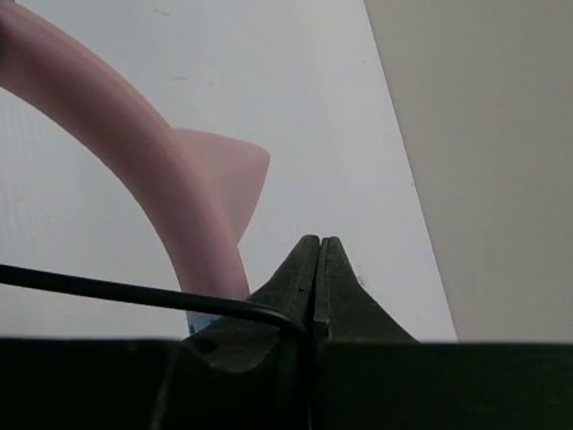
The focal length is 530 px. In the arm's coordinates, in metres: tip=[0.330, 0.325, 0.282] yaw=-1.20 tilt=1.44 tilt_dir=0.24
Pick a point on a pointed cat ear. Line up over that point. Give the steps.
Pointed cat ear: pixel (234, 164)
Spot straight below the gripper: (17, 366)
Offset right in the image ~ -0.018 m, ignoring height (the point only appears right of the landing spot because of the viewpoint)
Offset up in the image ~ 0.027 m
Image right, in the arm's axes = (cos(yaw), sin(yaw)) = (cos(-1.20), sin(-1.20)) = (0.362, -0.932)
Image up, in the arm's axes = (-sin(yaw), cos(yaw)) = (0.932, 0.362)
Move = offset right * image right + offset up * image up = -0.018 * (0.362, -0.932) + 0.027 * (0.932, 0.362) = (0.019, 0.027) m
Target = tip + move = (0.330, 0.325) + (0.019, 0.027) = (0.349, 0.352) m
Distance to move = sqrt(0.019**2 + 0.027**2) = 0.033 m
Lined up to begin with (within 0.02 m)? 0.033 >= 0.02, so no
